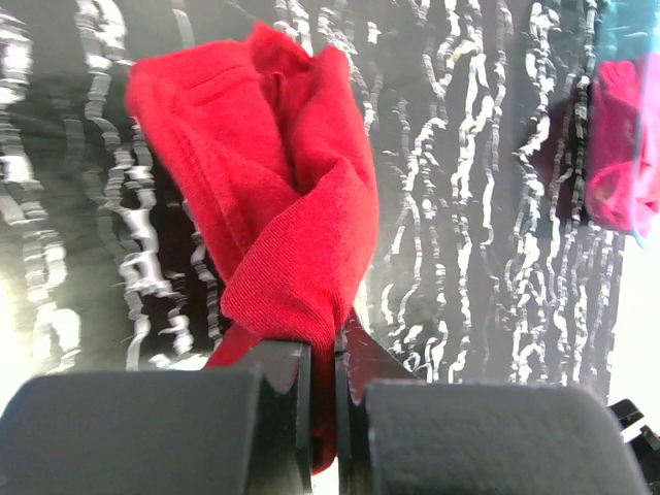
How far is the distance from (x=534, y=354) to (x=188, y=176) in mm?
545

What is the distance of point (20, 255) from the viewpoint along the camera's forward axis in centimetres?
23.7

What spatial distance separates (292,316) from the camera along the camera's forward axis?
0.345ft

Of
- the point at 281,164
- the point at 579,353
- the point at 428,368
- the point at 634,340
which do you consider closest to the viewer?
the point at 428,368

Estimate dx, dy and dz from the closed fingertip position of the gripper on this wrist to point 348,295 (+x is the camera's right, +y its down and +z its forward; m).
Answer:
(0.007, -0.006, -0.032)

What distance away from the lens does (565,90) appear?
1.620ft

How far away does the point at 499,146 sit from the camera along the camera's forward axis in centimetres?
44.6

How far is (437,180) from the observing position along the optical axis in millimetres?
404

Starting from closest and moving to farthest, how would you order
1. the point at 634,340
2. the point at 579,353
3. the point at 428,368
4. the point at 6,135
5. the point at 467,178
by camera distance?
the point at 428,368 → the point at 6,135 → the point at 467,178 → the point at 579,353 → the point at 634,340

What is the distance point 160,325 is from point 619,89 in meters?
0.589

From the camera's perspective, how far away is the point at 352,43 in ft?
1.086

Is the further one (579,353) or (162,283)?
(579,353)

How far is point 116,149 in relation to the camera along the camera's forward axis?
10.02 inches

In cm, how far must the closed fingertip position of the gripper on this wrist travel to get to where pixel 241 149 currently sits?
6.9

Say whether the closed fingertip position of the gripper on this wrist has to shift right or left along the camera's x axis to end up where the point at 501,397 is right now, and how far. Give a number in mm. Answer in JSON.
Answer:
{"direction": "right", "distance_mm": 16}

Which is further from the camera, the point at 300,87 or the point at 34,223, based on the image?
the point at 34,223

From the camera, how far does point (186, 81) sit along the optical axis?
0.161 m

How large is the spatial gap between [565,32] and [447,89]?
0.214m

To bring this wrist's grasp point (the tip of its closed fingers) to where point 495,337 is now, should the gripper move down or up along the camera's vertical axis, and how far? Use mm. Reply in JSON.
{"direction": "down", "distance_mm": 88}

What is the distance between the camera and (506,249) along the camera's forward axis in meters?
0.480

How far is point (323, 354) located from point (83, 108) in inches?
9.22

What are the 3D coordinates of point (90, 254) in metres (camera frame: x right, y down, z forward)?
(-0.155, 0.002, 0.256)

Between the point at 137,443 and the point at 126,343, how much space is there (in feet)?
0.917

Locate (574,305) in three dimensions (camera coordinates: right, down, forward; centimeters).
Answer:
(35.8, 8.0, 58.6)

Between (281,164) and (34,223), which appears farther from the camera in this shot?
(34,223)

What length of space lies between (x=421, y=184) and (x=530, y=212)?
0.189 metres

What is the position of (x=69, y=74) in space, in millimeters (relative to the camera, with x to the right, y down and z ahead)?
(-156, -105, 236)
